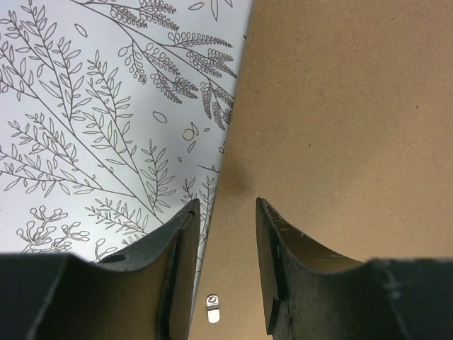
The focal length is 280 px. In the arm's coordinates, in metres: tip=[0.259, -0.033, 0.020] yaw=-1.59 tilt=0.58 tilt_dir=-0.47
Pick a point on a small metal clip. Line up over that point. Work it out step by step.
Small metal clip: at (213, 304)
Where the gripper would land: (221, 198)
Gap right in the picture ≈ -0.006 m
Gap up in the picture ≈ -0.080 m
Picture right, in the arm's axes = (cos(yaw), sin(yaw)) = (cos(-1.59), sin(-1.59)) = (-0.019, -1.000)
Picture up, in the arm's axes = (-sin(yaw), cos(yaw)) = (1.000, -0.019)
Move = gap right × picture right + gap up × picture up = -0.006 × (-0.019, -1.000) + (-0.080) × (1.000, -0.019) = (-0.080, 0.008) m
New position = tip + move = (0.259, -0.033) + (-0.080, 0.008) = (0.179, -0.025) m
Length of the move = √((-0.080)² + 0.008²) = 0.080 m
Lined up to begin with (within 0.02 m)? 0.080 ≥ 0.02, so no
